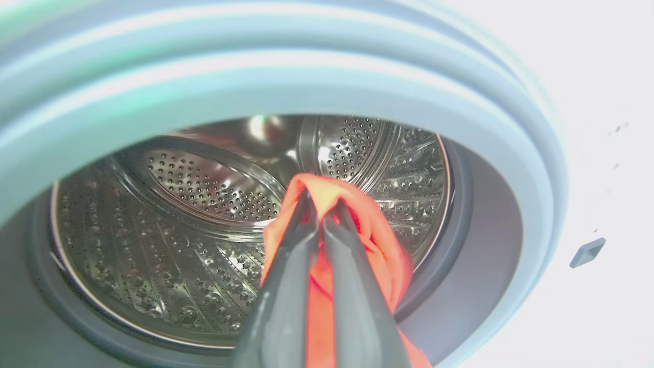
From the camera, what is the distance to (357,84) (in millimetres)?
72

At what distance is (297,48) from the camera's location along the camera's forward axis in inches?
2.62

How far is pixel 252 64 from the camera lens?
0.065 metres

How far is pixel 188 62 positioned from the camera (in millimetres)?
63

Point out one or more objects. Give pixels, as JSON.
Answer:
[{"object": "soft bright red fabric garment", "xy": [381, 240]}]

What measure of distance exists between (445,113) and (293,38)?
0.052 meters

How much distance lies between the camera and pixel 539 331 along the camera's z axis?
21.4 cm

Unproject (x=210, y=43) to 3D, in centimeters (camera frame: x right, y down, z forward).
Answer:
(-2.9, -3.3, 6.2)

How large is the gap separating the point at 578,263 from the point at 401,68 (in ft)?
0.658

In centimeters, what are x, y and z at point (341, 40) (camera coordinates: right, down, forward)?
(0.4, -3.7, 6.7)

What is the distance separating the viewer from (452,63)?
76 mm

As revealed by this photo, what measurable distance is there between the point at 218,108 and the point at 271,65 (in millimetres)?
18

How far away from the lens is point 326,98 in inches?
2.88

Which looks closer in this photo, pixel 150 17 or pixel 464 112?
pixel 150 17

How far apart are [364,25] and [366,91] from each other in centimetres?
1.7

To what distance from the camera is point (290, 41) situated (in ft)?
0.215

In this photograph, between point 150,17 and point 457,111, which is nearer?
point 150,17
